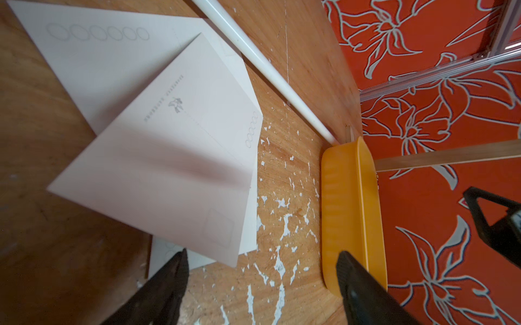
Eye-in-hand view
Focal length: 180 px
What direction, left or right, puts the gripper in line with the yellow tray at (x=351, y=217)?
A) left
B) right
B
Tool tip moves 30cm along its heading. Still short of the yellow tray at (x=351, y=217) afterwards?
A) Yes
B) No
B
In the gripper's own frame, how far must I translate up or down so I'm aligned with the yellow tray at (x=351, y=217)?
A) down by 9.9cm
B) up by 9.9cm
A
